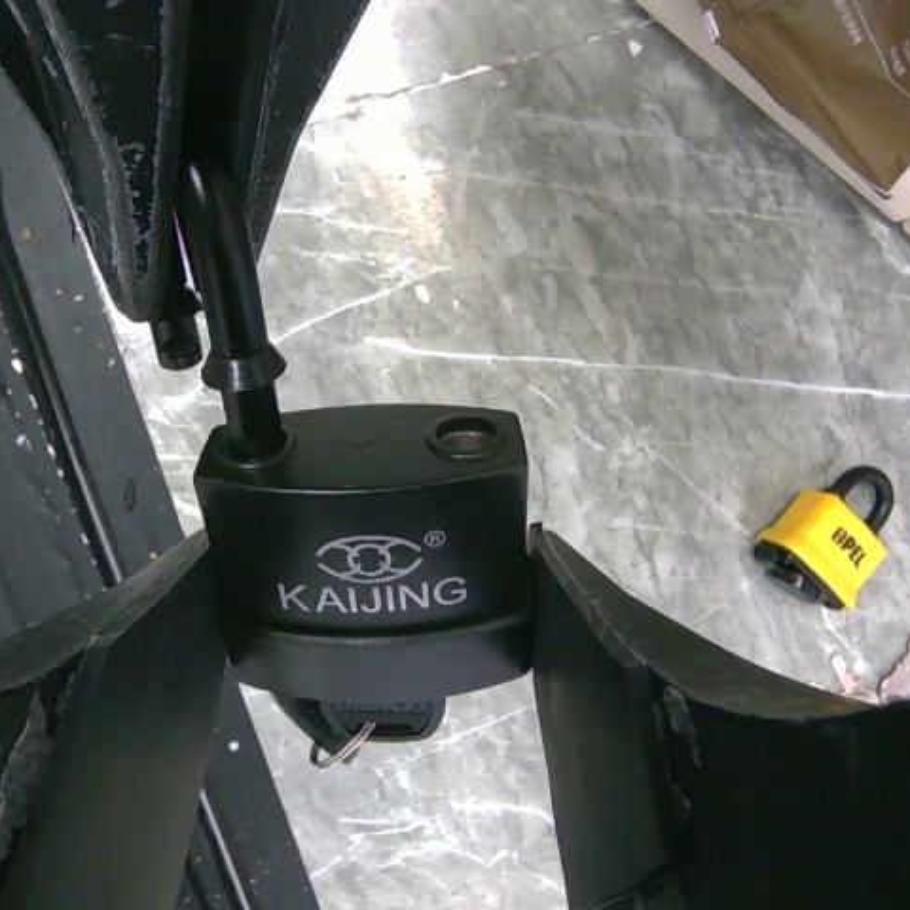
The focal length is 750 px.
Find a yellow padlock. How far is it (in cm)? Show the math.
Location: (821, 550)
Endpoints: (793, 592), (868, 467)
Size in the image = sqrt((868 - 793)**2 + (592 - 467)**2) = 146 px
Actual size ~ 7.0 cm
Depth = focal length * actual size / size in the image = 750 * 7.0 / 146 = 36.0 cm
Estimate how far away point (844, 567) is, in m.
0.332
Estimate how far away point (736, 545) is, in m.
0.356
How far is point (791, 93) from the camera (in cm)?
29.6
